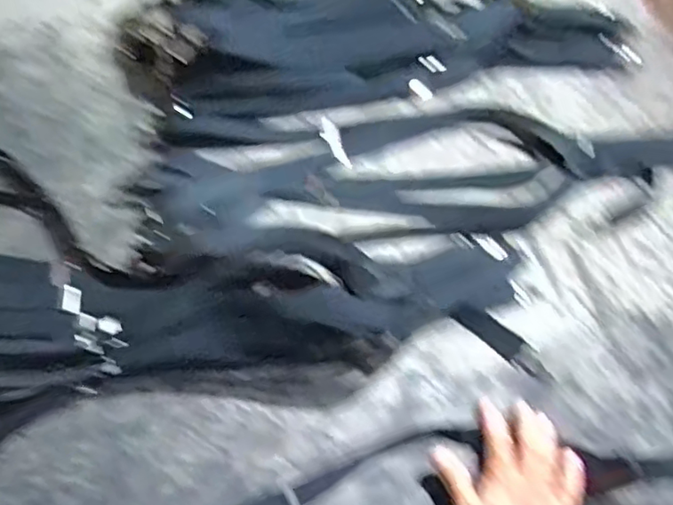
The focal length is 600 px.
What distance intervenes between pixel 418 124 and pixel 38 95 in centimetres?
48.1

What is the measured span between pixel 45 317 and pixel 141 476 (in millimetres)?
182

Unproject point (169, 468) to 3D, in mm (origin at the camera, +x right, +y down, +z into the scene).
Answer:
(-161, 207, 556)

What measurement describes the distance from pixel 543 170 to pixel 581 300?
0.531ft

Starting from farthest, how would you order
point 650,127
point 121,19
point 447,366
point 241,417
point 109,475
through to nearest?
point 650,127 → point 121,19 → point 447,366 → point 241,417 → point 109,475

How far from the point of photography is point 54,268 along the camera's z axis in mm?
590

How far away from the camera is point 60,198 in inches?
25.20

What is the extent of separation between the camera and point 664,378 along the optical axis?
2.368 feet

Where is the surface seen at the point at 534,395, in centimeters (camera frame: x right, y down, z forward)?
(19.6, 14.7, 67.7)

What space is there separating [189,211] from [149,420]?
0.747 feet

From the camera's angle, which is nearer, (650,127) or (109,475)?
(109,475)

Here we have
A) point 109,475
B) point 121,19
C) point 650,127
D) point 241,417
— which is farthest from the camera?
point 650,127

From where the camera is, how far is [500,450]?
0.621 m

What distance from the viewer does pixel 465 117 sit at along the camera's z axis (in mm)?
817

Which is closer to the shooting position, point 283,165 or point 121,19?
point 283,165

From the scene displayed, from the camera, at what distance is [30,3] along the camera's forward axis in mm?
752

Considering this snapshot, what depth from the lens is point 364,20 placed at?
30.15 inches

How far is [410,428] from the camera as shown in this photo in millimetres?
632

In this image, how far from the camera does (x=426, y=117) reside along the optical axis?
0.811 metres

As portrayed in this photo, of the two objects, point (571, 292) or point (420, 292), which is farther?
point (571, 292)

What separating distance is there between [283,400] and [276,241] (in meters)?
0.162

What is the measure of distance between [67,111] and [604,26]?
70.0 cm

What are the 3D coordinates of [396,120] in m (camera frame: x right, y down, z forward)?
(0.070, -0.168, 0.801)
